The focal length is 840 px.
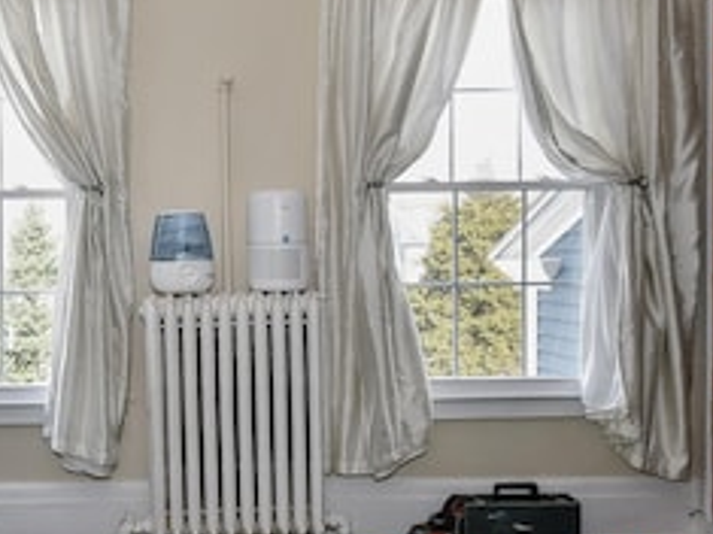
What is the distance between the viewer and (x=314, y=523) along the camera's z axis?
3.06 metres

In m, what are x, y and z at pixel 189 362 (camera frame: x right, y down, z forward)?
(-0.60, 0.34, 2.92)

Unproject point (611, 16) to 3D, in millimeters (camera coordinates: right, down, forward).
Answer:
(884, -938, 3477)

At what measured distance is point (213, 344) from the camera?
296 centimetres

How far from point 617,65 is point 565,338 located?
106 centimetres

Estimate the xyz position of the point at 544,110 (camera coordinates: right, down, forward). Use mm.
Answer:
(649, -592, 3444)

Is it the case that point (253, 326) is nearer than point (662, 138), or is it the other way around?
point (253, 326)

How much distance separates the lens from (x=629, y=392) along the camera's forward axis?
3.53 meters

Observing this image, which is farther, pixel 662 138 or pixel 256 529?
pixel 662 138

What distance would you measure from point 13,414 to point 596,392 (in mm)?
2220

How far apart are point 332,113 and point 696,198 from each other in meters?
1.39

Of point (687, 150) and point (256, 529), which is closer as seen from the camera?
point (256, 529)

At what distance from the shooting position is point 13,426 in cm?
302

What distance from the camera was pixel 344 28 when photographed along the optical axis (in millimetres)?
3234

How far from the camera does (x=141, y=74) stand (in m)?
3.09

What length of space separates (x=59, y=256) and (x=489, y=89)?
5.97ft

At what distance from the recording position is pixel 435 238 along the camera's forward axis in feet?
11.6

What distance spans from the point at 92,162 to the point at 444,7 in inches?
56.7

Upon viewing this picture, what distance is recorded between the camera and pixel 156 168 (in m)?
3.13

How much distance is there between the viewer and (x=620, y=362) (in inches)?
138

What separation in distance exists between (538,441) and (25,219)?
7.19ft
